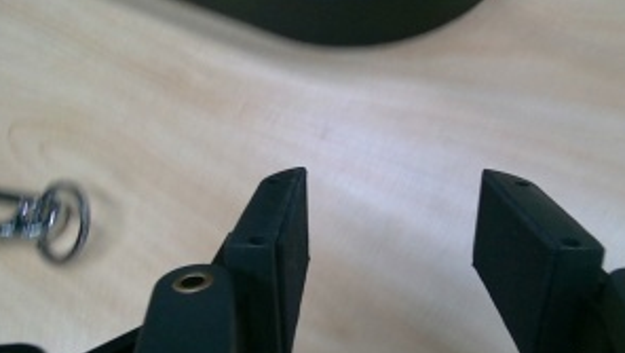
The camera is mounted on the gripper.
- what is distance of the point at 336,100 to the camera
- 18.8 centimeters
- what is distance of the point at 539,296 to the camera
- 7.3 centimeters
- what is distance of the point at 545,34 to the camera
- 18.5 centimeters
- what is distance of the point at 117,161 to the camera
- 19.5 centimeters
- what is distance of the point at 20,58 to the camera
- 23.5 centimeters
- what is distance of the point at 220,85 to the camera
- 20.3 centimeters
